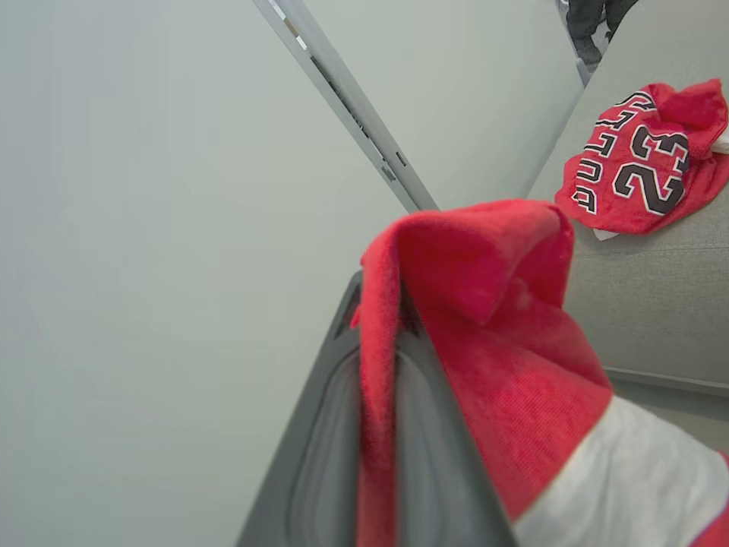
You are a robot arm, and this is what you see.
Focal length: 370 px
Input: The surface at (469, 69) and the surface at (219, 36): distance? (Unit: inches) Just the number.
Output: 24.3
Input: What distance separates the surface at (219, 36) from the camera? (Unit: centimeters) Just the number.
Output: 54.3
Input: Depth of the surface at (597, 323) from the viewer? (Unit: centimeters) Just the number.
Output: 51.2
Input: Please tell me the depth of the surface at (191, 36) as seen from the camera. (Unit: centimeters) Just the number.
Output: 51.7
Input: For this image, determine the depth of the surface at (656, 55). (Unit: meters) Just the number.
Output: 0.648
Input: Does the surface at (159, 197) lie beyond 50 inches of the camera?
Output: No
